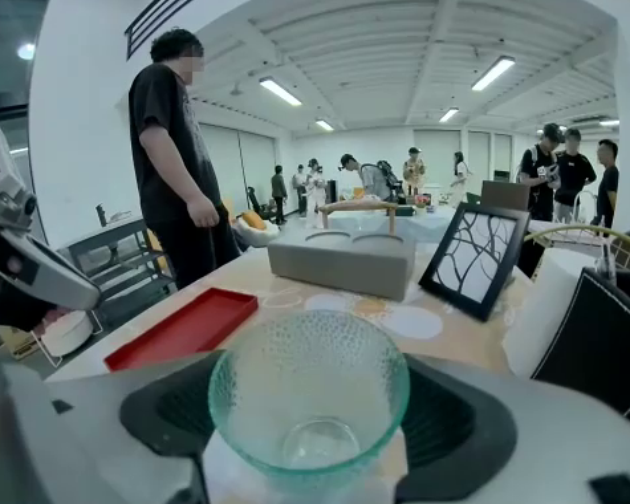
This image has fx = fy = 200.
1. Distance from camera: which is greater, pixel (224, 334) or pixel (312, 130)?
pixel (312, 130)
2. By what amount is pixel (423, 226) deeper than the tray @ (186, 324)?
137.0 cm
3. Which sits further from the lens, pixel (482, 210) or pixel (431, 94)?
pixel (431, 94)
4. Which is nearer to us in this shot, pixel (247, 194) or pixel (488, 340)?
pixel (488, 340)
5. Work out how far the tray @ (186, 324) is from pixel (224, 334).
7.5 cm
